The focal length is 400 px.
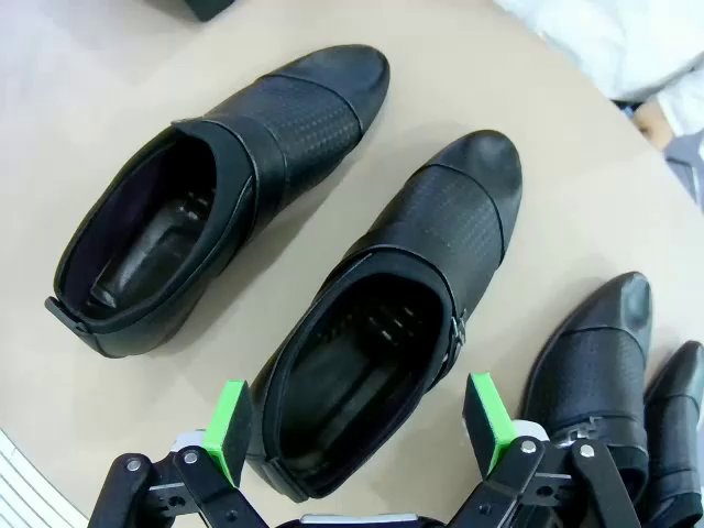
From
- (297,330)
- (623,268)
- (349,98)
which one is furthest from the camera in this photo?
(623,268)

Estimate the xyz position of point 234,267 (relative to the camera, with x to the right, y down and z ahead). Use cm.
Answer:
(-7.6, -0.2, 25.5)

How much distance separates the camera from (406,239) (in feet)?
0.607

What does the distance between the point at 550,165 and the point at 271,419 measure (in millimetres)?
292

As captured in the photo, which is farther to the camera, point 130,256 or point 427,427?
point 427,427

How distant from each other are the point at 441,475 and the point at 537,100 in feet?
1.057

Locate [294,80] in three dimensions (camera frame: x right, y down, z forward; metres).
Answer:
(-0.037, -0.123, 0.239)

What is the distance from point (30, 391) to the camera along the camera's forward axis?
0.217 meters

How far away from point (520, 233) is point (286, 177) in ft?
0.607

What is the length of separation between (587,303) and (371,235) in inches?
7.67

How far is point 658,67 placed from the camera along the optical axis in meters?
0.298

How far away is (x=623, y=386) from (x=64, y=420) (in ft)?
1.272

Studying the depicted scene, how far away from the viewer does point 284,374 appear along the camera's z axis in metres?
0.164

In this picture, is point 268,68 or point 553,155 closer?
point 268,68

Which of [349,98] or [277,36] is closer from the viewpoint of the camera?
[349,98]

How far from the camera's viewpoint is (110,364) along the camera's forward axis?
0.232m

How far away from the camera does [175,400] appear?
23.6cm

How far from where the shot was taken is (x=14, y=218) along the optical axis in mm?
233

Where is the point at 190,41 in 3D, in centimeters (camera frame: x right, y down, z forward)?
(-13.3, -19.0, 27.5)

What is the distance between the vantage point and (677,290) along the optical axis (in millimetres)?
311

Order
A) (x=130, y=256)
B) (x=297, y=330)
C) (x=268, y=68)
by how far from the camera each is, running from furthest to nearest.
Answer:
(x=268, y=68)
(x=130, y=256)
(x=297, y=330)

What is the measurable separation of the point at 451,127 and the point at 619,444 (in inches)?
10.06

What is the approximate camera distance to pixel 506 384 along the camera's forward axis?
0.884ft
